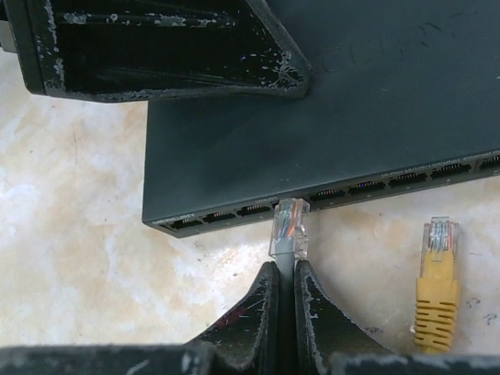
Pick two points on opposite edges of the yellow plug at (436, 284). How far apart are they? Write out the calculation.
Physical size ≈ 1.3 cm
Edge pixels: (416, 284), (458, 286)
Size in pixels = √((458 - 416)² + (286 - 284)²) = 42 px
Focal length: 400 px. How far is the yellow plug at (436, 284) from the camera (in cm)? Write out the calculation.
Distance = focal length × physical size / size in pixels = 400 × 1.3 / 42 = 12.4 cm
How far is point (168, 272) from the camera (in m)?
0.170
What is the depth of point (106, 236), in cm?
18.5
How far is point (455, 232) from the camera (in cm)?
13.8
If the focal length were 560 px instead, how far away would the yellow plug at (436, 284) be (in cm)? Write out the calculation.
Distance = focal length × physical size / size in pixels = 560 × 1.3 / 42 = 17.3 cm
